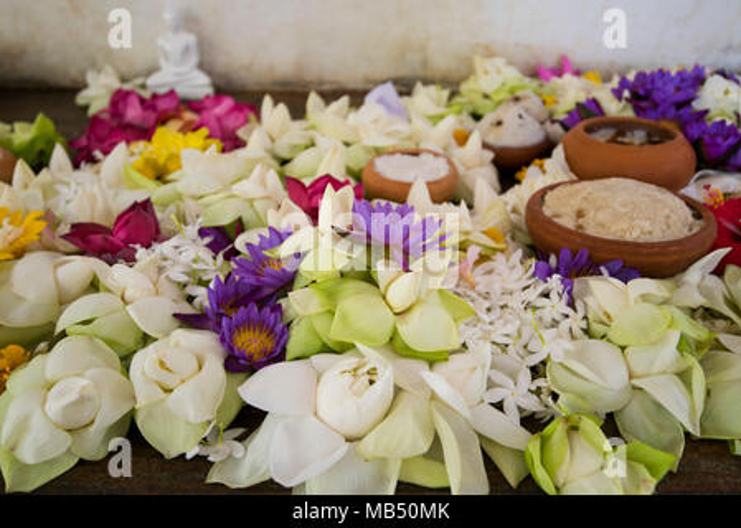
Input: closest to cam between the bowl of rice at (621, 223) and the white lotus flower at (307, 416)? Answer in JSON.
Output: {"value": "white lotus flower"}
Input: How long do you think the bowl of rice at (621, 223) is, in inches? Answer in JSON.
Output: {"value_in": 5.0}
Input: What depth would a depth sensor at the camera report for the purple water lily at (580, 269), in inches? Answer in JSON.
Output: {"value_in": 22.8}
